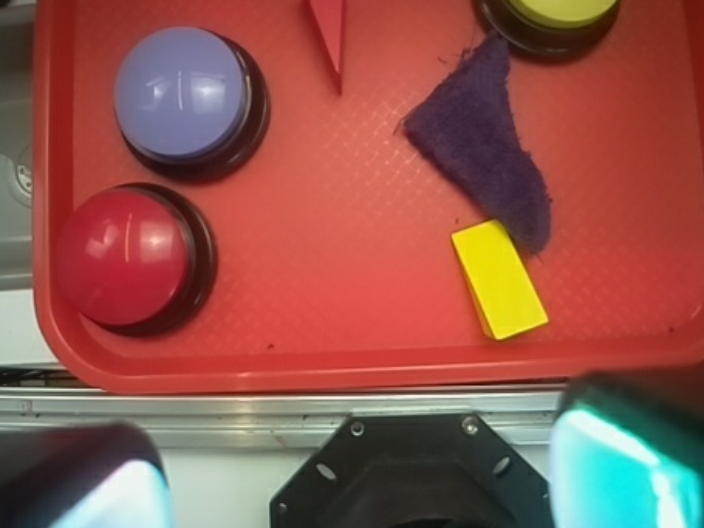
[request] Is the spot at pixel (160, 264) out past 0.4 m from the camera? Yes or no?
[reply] No
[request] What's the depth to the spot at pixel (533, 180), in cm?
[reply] Around 27.9 cm.
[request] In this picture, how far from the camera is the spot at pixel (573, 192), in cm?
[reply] That's 29.3 cm.
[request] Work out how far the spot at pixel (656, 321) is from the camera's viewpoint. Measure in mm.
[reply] 288 mm, roughly.
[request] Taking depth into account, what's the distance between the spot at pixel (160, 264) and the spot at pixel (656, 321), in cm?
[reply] 28.1 cm or so.
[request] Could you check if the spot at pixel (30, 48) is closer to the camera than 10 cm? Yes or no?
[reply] No
